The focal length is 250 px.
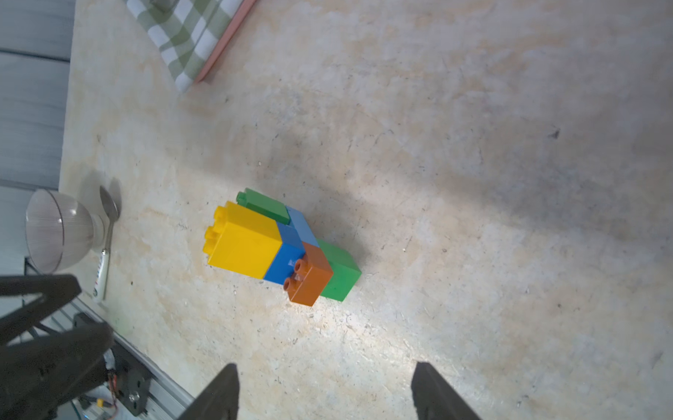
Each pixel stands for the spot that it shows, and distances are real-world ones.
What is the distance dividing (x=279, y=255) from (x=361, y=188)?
3.99 inches

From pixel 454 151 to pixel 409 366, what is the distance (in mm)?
174

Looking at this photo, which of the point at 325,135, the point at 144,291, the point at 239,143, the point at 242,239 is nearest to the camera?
the point at 242,239

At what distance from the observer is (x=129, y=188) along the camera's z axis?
37.7cm

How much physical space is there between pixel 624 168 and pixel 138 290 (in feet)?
1.79

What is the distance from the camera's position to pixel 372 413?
224 millimetres

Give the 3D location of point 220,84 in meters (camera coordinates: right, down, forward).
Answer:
(-0.138, -0.138, 0.301)

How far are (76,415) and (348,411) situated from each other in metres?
0.49

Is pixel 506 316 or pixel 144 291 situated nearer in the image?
pixel 506 316

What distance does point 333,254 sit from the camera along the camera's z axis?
205 millimetres

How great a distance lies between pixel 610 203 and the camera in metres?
0.17

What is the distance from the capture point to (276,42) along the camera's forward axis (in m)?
0.27

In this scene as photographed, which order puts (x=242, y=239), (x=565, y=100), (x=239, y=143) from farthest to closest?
(x=239, y=143) → (x=565, y=100) → (x=242, y=239)

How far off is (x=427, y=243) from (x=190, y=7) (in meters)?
0.37

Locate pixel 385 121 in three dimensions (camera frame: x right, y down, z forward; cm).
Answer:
(4.3, -7.2, 22.4)

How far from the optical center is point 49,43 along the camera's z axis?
464 millimetres

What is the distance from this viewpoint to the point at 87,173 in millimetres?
425

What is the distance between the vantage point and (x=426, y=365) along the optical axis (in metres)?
0.09

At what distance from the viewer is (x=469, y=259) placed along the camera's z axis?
19.7 cm

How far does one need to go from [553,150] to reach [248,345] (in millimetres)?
333

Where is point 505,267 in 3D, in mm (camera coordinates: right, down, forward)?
(127, 41, 187)

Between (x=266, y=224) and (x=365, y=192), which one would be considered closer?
(x=266, y=224)

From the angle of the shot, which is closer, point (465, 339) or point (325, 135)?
point (465, 339)
